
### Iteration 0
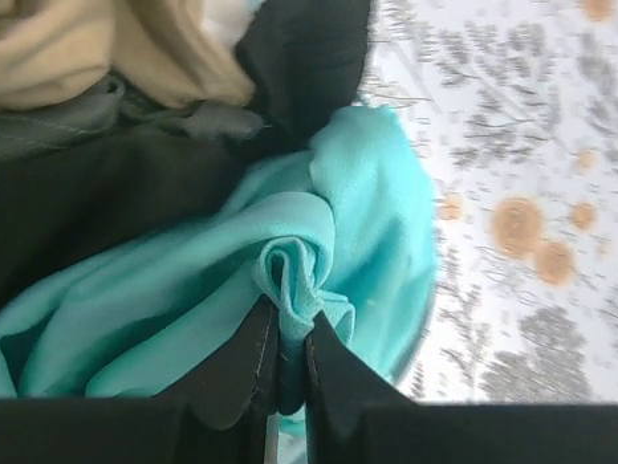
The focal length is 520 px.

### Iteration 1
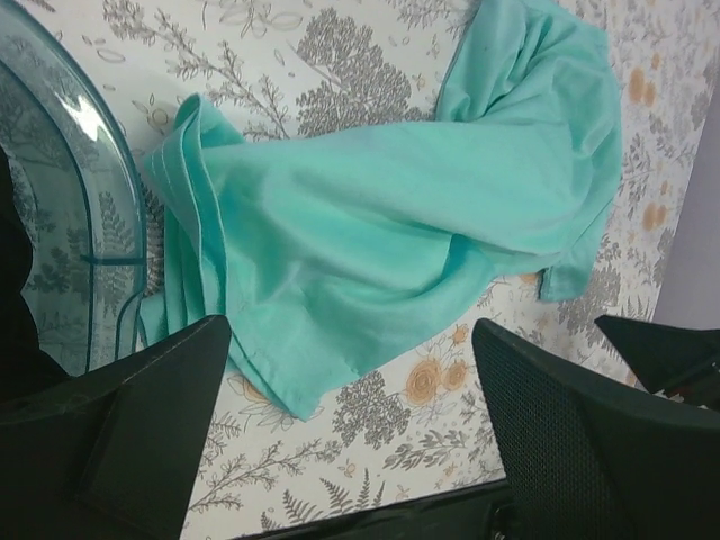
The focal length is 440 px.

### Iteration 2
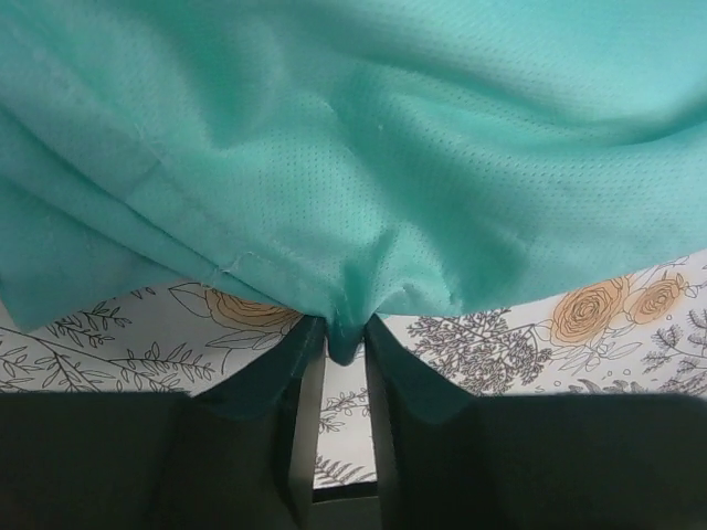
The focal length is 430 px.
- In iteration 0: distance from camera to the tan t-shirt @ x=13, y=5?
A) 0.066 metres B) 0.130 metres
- B
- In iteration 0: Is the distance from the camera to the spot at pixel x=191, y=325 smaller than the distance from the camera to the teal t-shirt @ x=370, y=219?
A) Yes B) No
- A
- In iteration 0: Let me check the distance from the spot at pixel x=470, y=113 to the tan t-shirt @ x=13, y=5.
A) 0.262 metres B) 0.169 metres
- A
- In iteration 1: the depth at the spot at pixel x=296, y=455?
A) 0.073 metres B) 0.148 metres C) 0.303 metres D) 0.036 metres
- C
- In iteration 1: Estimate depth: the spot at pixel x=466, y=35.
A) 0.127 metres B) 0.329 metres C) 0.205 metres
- B
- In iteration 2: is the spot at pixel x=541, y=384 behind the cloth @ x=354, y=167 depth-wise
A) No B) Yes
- B
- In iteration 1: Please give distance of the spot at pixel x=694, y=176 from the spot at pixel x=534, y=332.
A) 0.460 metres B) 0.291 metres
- A
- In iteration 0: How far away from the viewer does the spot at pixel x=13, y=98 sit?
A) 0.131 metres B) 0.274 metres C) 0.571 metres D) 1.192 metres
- A
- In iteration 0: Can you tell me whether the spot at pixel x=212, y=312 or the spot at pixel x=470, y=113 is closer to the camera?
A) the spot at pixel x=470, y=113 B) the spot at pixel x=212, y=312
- B
